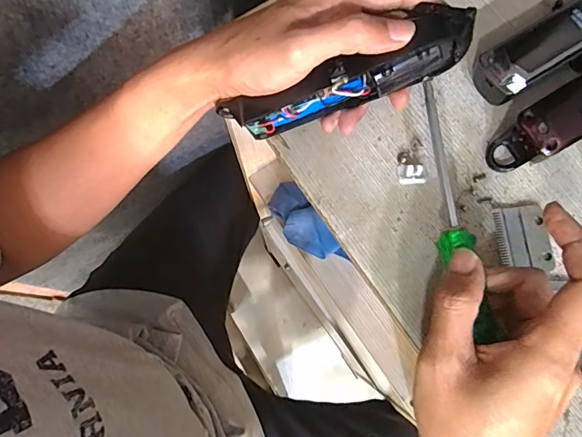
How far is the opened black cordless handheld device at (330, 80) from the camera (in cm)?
29.1
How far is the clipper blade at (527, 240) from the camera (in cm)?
30.2
